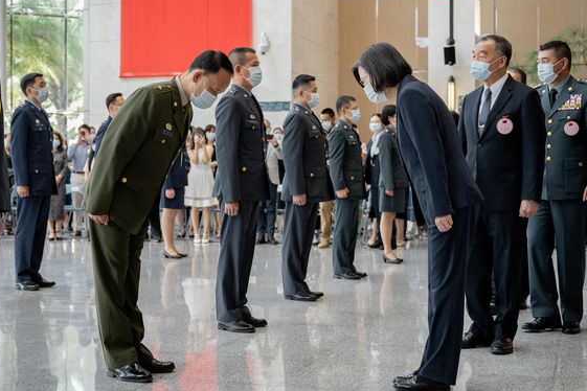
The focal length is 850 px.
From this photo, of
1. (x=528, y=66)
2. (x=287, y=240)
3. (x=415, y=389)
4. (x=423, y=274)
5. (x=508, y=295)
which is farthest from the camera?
(x=528, y=66)

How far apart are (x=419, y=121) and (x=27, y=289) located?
16.2ft

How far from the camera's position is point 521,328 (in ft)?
19.0

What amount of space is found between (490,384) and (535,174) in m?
1.38

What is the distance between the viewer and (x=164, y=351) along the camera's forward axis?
509 cm

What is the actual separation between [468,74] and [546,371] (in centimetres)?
1375

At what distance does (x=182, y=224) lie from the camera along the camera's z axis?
45.2 feet

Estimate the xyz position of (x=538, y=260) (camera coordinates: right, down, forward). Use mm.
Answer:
(1671, 446, 5797)

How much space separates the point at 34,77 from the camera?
8.03 m

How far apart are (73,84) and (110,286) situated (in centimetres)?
1767

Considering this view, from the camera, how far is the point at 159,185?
173 inches

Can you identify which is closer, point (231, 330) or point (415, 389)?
point (415, 389)

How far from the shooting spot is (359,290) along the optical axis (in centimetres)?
785

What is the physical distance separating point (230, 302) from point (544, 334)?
2124 millimetres

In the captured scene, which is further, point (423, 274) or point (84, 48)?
point (84, 48)

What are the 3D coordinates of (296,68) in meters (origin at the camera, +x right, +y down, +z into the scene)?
(0.06, -2.62, 17.53)

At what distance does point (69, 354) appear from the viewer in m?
4.98

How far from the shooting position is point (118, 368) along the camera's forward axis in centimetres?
438

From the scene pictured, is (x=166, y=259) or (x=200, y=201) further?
(x=200, y=201)

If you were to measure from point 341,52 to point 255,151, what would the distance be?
1478 centimetres

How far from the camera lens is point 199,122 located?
17.3 m

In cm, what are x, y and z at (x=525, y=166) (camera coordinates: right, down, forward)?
(138, -17, 506)

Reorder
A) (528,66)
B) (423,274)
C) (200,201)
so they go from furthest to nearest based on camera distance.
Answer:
(528,66), (200,201), (423,274)
